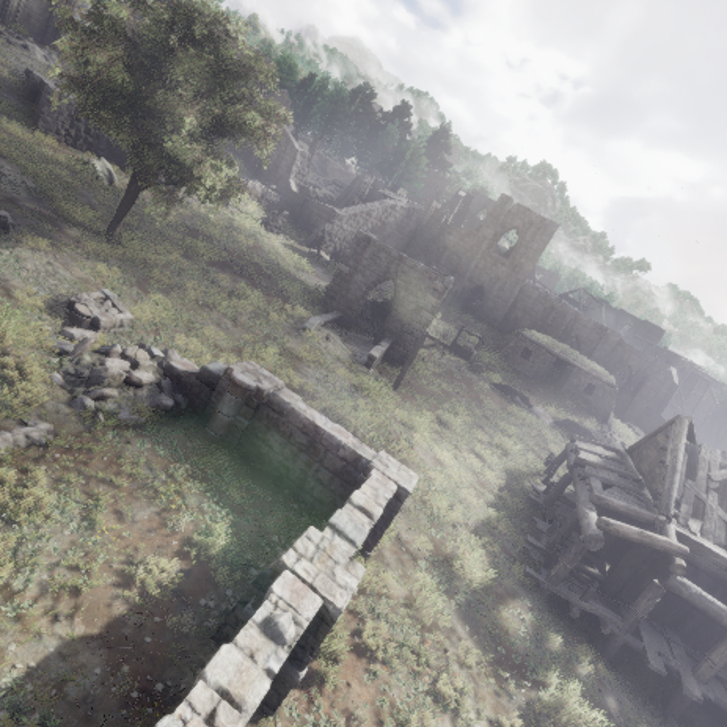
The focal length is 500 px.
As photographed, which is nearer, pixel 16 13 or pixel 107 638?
pixel 107 638

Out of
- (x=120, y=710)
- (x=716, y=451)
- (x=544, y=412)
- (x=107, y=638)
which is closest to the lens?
(x=120, y=710)

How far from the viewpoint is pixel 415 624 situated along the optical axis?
40.6 ft

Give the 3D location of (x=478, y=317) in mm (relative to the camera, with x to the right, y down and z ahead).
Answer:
(10909, -4361, 46932)

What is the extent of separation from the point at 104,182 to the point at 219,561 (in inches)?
920

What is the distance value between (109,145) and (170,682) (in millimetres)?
29466

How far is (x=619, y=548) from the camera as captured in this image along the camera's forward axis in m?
19.0

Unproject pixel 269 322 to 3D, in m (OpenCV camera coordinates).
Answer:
(-4.09, -1.83, 22.17)

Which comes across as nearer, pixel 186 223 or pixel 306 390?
pixel 306 390

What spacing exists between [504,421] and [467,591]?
1677 centimetres

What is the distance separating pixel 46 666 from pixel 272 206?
39.3 m

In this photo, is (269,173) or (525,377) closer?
(525,377)

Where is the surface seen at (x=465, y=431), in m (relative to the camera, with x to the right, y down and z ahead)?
(5.37, 3.48, 26.12)

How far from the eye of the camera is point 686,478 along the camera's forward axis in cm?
1859

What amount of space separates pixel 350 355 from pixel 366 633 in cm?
1432

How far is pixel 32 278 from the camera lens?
1562cm

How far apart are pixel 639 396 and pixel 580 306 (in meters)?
32.6

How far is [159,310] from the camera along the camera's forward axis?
18.1 meters

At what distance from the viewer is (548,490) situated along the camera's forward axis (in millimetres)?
23629

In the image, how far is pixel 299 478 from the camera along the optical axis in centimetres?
1398

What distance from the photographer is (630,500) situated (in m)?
18.5

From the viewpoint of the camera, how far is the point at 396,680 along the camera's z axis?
1076 centimetres

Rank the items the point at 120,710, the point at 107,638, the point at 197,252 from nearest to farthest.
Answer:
the point at 120,710
the point at 107,638
the point at 197,252
